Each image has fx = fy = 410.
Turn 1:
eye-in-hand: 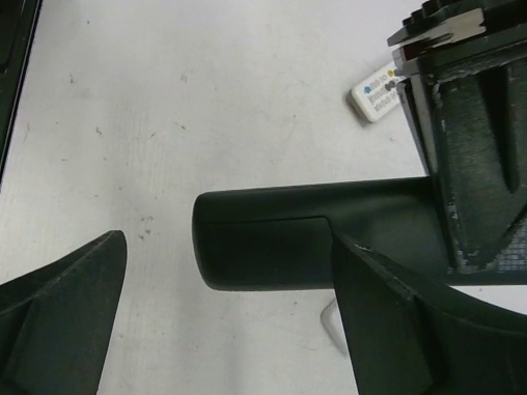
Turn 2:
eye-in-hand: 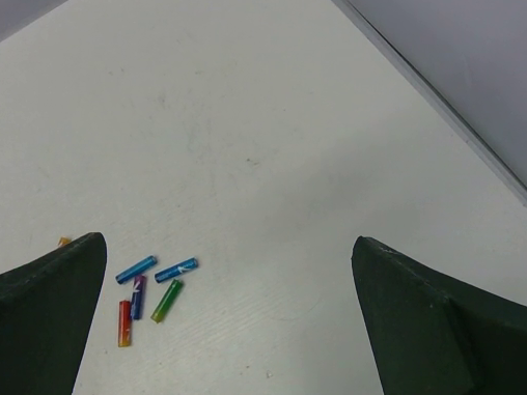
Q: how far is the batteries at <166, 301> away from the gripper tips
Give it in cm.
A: 26.1 cm
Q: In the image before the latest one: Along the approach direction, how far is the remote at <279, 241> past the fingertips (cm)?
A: 1.1 cm
